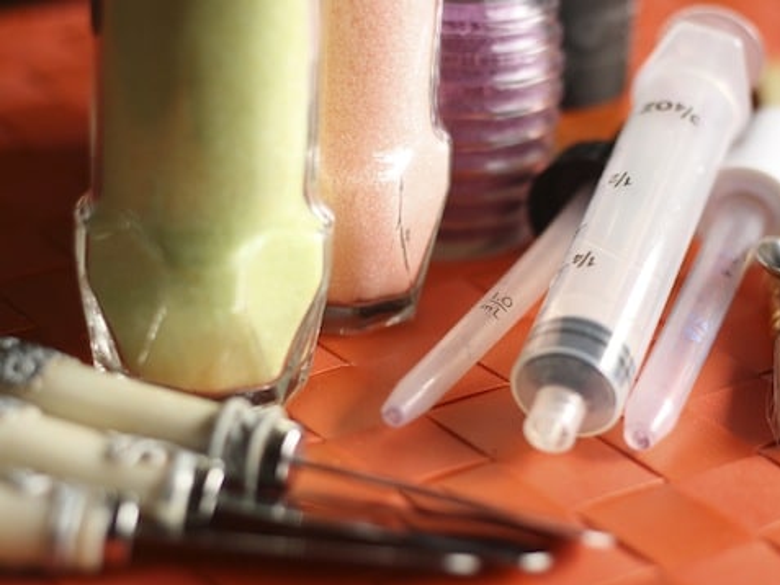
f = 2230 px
Quick check: how far is the syringe barrel located at column 643, row 214 from the syringe tip located at column 555, row 419? Measure in centimetres.
Answer:
6.1
Planning a pinch grasp on the syringe barrel located at column 643, row 214: how wide is it? Measure in centimetres.
Answer:
2.1
Does the syringe tip located at column 555, row 419 fit in 2 cm of space side to side?
Answer:
Yes
How far is the syringe barrel located at column 643, row 214 from me, looking through this camera? Measure in centimetres.
Answer:
45.0
